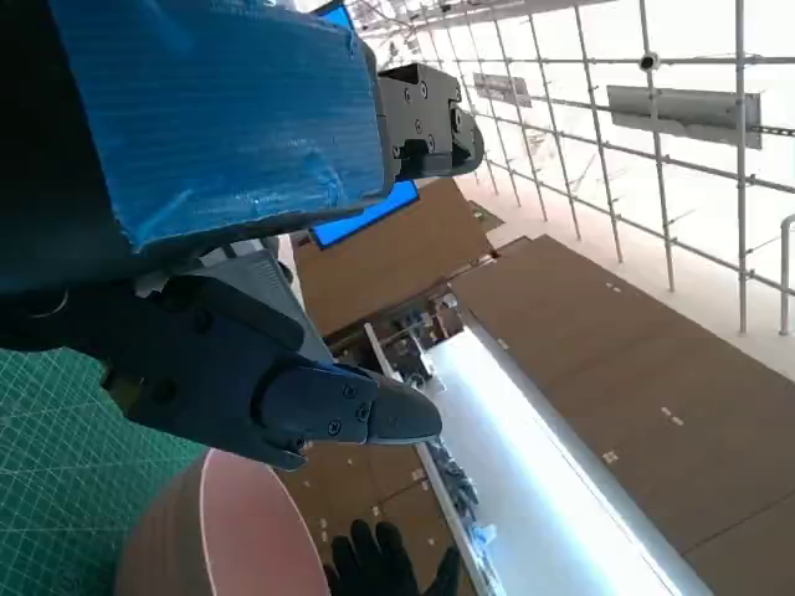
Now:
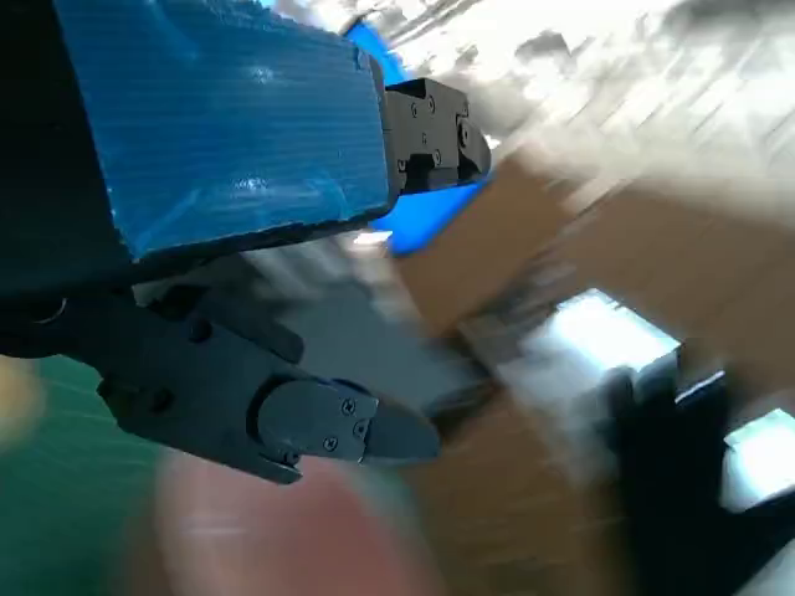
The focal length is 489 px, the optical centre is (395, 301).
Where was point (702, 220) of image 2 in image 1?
[599, 280]
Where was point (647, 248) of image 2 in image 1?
[548, 294]
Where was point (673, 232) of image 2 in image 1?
[573, 285]
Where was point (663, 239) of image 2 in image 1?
[564, 289]
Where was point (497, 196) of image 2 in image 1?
[426, 212]
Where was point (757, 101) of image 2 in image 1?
[663, 188]
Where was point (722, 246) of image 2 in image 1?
[610, 307]
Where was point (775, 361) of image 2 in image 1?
[630, 418]
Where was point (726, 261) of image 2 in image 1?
[610, 321]
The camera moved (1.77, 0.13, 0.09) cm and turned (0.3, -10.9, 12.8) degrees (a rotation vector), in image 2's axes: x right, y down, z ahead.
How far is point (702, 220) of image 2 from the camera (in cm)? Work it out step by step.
In image 1: (599, 280)
Lens distortion: small
With the camera's turn undone = (599, 280) rotated by (-0.3, 10.9, -12.8) degrees = (707, 220)
Shift in x = 707 - 702 = 5 px, too small to triangulate
Depth by eye ≈ 284.6 cm
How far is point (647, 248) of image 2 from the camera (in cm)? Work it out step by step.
In image 1: (548, 294)
Lens distortion: small
With the camera's turn undone = (548, 294) rotated by (-0.3, 10.9, -12.8) degrees = (651, 249)
Shift in x = 651 - 647 = 4 px, too small to triangulate
Depth by eye ≈ 299.0 cm
